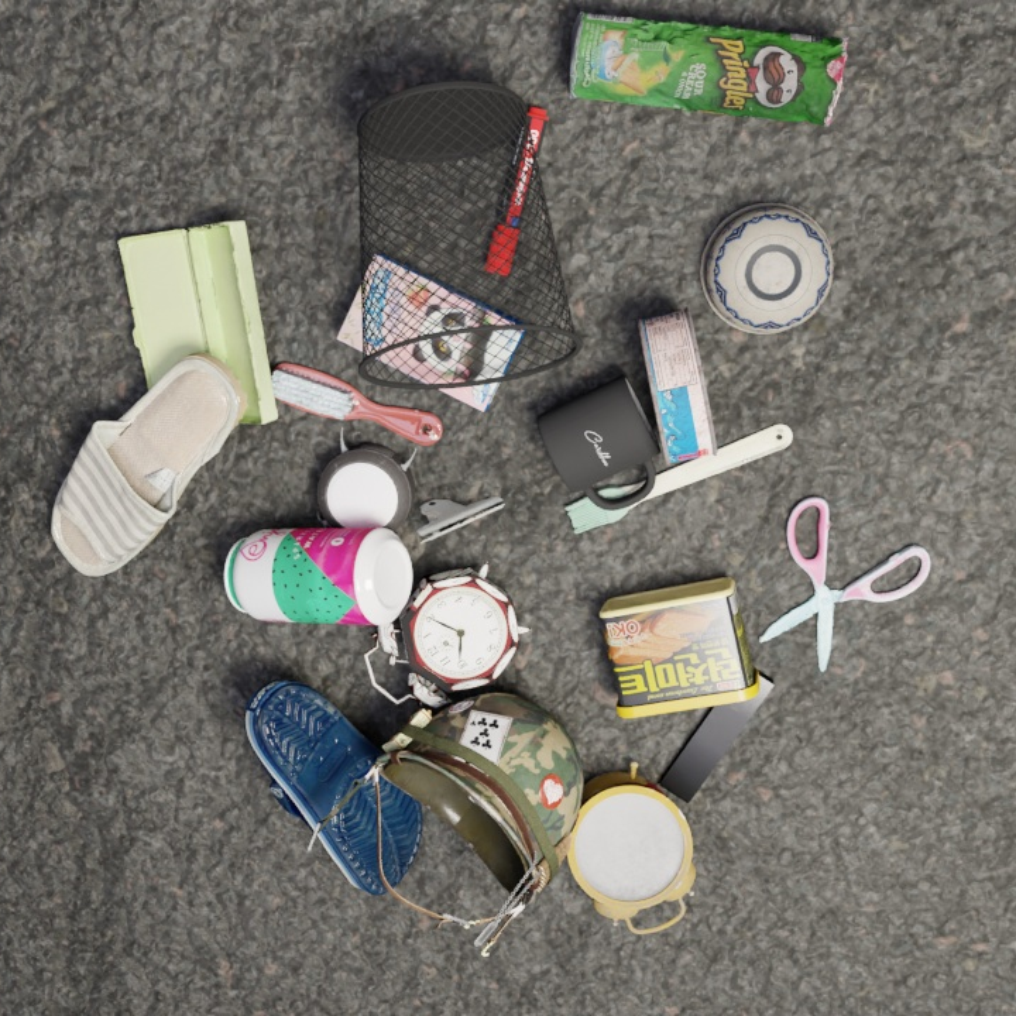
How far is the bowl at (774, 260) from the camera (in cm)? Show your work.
Edge pixels: (700, 268), (833, 268)
Real size ≈ 11.4 cm
Size in the image = 833 - 700 = 133 px
Focal length ≈ 1290 px
Depth = focal length * real size / size in the image = 1290 * 11.4 / 133 = 110.6 cm
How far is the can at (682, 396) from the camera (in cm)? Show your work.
Edge pixels: (664, 314), (691, 460)
Real size ≈ 12.8 cm
Size in the image = sqrt((691 - 664)^2 + (460 - 314)^2) = 148 px
Depth = focal length * real size / size in the image = 1290 * 12.8 / 148 = 111.6 cm
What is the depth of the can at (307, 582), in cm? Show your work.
Edge pixels: (222, 576), (414, 576)
Real size ≈ 17.8 cm
Size in the image = 414 - 222 = 192 px
Depth = focal length * real size / size in the image = 1290 * 17.8 / 192 = 119.6 cm
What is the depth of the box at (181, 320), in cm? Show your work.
Edge pixels: (211, 223), (244, 424)
Real size ≈ 19.0 cm
Size in the image = sqrt((244 - 211)^2 + (424 - 223)^2) = 204 px
Depth = focal length * real size / size in the image = 1290 * 19.0 / 204 = 120.1 cm
